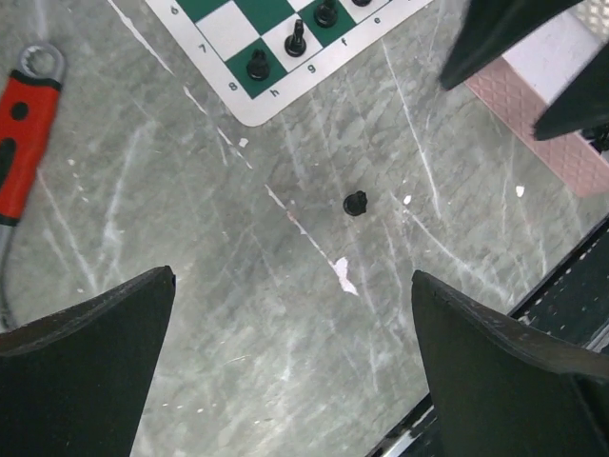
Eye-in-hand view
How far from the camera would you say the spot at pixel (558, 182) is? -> 36.8 cm.
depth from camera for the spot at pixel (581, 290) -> Looks like 36.5 cm.
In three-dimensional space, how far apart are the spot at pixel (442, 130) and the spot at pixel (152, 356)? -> Looks like 30.5 cm.
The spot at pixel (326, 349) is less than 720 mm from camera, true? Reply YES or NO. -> YES
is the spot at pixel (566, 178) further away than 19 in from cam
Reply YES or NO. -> NO
